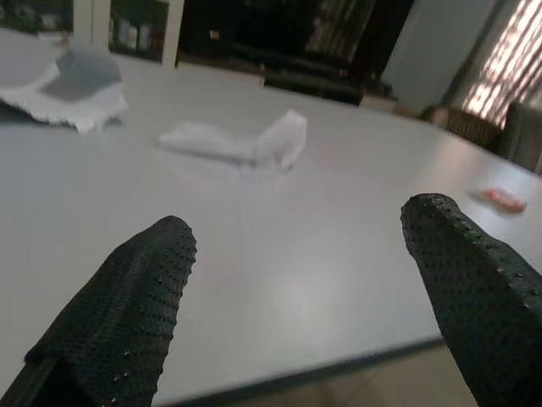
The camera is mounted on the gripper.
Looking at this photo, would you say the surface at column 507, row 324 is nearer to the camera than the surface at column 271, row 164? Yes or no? Yes.
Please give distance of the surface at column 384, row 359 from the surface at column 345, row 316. 0.036 m
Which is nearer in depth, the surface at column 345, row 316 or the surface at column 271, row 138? It's the surface at column 345, row 316.
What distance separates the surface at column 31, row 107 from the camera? I'd say 0.344 m.
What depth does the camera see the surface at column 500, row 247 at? The camera is 0.070 m from the surface at column 500, row 247.
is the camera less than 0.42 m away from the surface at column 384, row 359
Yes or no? Yes.
